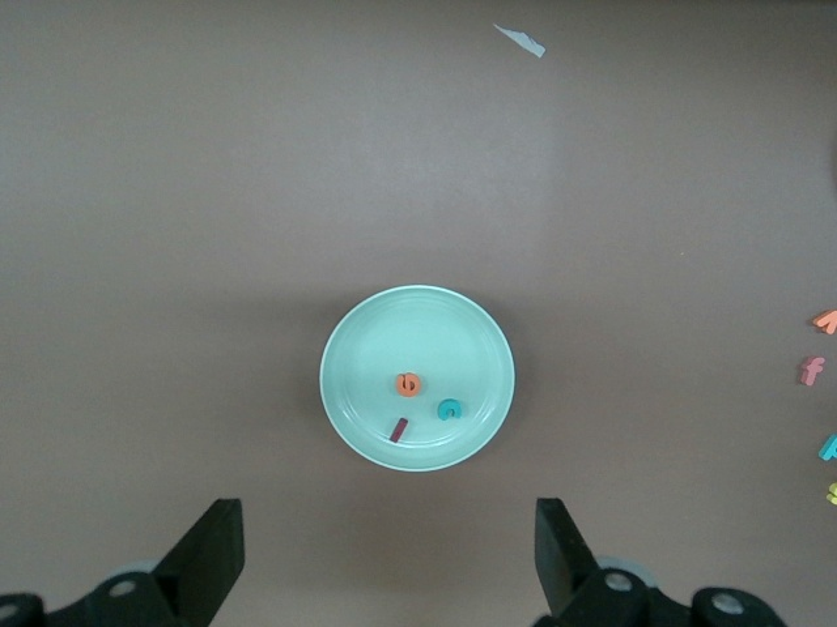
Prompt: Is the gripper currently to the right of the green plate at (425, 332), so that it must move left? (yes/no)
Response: no

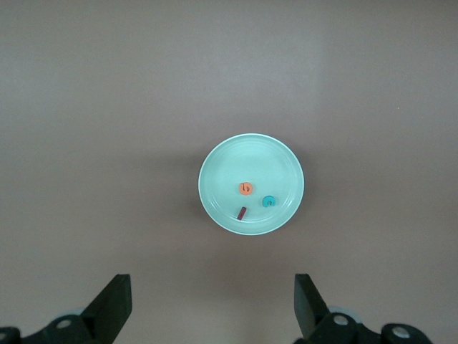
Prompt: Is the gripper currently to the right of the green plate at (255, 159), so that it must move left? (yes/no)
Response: no

